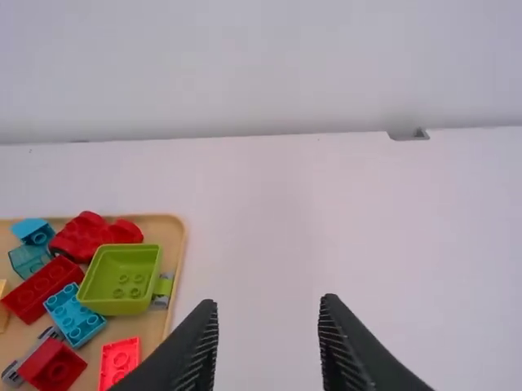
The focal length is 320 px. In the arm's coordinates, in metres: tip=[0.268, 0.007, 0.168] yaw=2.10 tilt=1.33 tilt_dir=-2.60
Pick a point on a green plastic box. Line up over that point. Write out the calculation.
Green plastic box: pixel (120, 280)
Going straight down, the gripper lands: below the image
Gap right in the image ≈ -0.154 m
Gap up in the image ≈ 0.137 m
Image right, in the arm's axes = (cos(yaw), sin(yaw)) = (cos(2.10), sin(2.10)) = (-0.505, 0.863)
Image up, in the arm's axes = (-sin(yaw), cos(yaw)) = (-0.863, -0.505)
Move = gap right * image right + gap up * image up = -0.154 * (-0.505, 0.863) + 0.137 * (-0.863, -0.505) = (-0.040, -0.202) m
New position = tip + move = (0.268, 0.007) + (-0.040, -0.202) = (0.228, -0.195) m
Length of the move = sqrt((-0.040)^2 + (-0.202)^2) = 0.206 m
Lined up before the move (within 0.02 m)? 0.206 >= 0.02, so no
